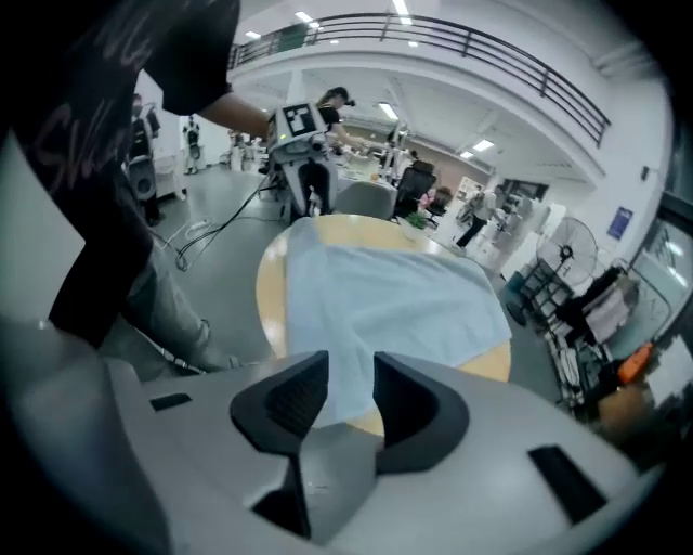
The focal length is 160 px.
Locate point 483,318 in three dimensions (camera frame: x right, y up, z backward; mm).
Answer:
(303, -102, -311)

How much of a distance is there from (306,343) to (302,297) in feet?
0.244

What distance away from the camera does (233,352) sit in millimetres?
784

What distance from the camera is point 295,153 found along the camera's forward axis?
9.61 inches

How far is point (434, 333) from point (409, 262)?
194 millimetres

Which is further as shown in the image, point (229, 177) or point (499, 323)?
point (229, 177)

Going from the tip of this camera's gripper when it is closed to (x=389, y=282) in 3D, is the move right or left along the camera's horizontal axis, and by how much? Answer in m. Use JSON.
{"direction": "right", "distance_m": 0.082}

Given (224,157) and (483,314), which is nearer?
(483,314)

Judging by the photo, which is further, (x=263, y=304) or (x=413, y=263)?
(x=413, y=263)

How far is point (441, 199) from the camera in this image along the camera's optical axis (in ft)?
13.179

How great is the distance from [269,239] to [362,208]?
110.4 centimetres

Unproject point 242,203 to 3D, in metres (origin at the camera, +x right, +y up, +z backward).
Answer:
(-1.652, 1.062, -2.086)

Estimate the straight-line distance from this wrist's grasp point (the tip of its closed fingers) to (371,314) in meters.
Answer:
0.150

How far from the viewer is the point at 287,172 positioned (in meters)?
0.251

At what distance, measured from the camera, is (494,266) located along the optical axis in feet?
9.482

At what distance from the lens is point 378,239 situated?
0.466 meters

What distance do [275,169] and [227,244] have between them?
1600 millimetres

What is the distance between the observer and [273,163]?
24.7 centimetres

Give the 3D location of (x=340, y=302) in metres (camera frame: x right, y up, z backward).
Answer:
(-0.018, -0.046, -0.255)

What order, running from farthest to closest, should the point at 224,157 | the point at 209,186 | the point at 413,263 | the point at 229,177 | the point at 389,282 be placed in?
the point at 224,157
the point at 229,177
the point at 209,186
the point at 413,263
the point at 389,282

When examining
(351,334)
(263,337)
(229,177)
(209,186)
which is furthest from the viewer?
(229,177)

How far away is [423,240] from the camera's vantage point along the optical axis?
55.3 centimetres

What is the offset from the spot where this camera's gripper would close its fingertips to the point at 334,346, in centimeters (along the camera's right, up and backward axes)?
(-1.5, -3.9, -9.0)

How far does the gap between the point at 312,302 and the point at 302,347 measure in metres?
0.071

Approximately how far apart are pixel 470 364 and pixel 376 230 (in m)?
0.427

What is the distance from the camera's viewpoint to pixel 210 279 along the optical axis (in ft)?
3.548

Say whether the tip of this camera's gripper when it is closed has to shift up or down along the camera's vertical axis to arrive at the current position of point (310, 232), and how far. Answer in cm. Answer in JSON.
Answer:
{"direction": "up", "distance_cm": 15.2}
